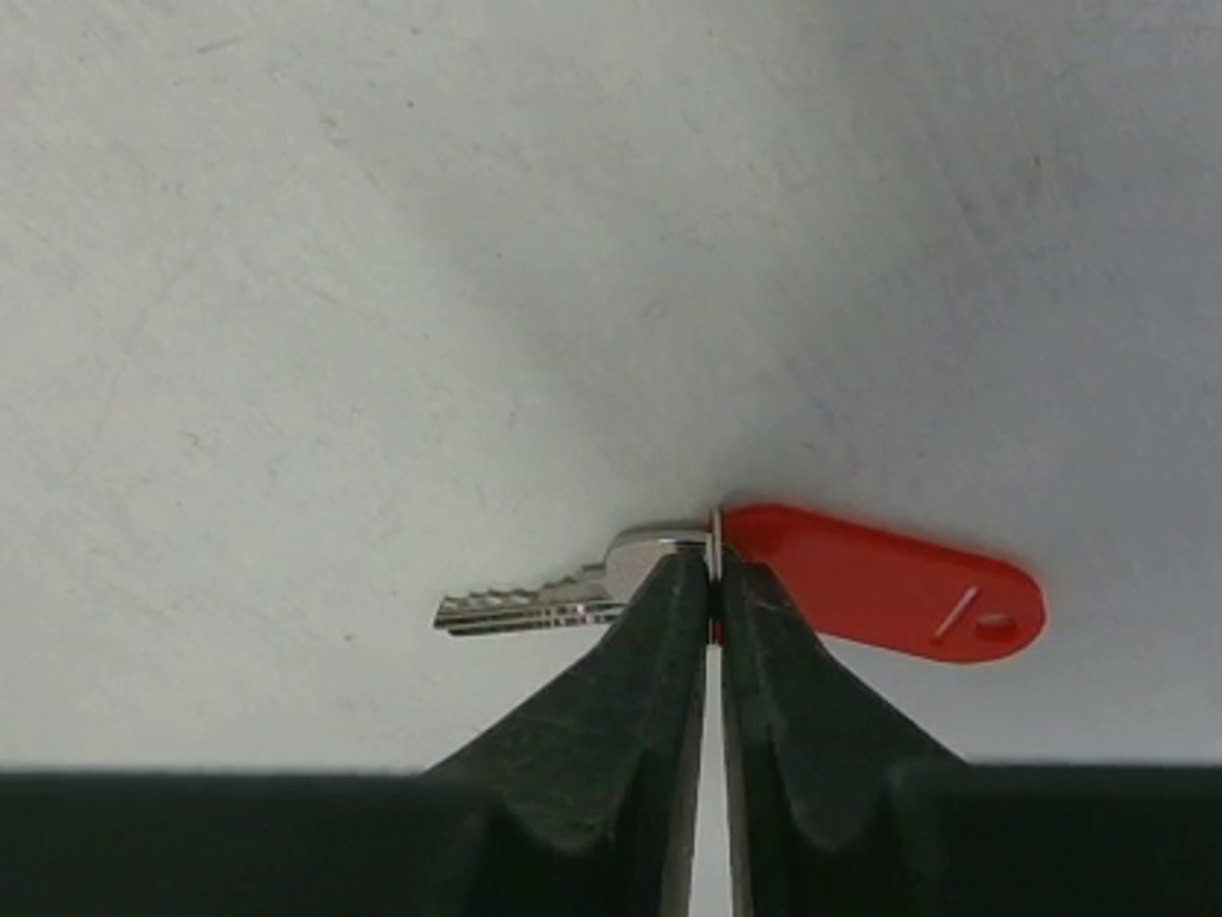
Next: overall length of the red key @ (868,584). I need it in inches. Just the number.
=> 1.8
